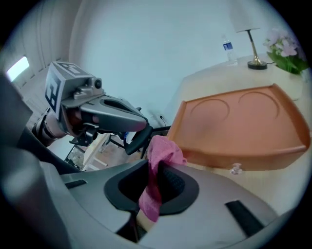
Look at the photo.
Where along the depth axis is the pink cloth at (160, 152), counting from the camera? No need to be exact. I'd estimate 0.09 m.
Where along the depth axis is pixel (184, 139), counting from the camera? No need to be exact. I'd estimate 0.12 m.
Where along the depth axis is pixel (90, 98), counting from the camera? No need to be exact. I'd estimate 0.10 m.
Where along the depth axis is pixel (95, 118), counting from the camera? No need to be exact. I'd estimate 0.09 m.
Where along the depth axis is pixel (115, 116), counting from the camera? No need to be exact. I'd estimate 0.10 m.
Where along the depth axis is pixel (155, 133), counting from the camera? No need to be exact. I'd estimate 1.53 m.
